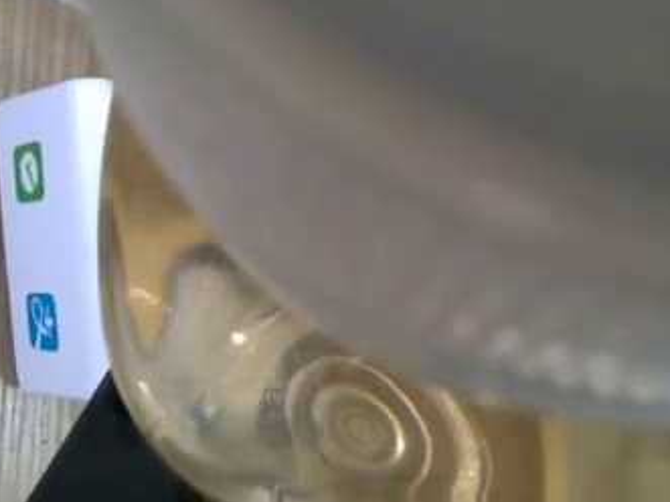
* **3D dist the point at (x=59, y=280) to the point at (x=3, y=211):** 3.6 centimetres
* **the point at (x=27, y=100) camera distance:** 20.2 centimetres
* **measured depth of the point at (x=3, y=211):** 21.2 centimetres
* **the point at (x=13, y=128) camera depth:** 20.7 centimetres
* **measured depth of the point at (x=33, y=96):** 19.9 centimetres
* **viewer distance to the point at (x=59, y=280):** 19.6 centimetres
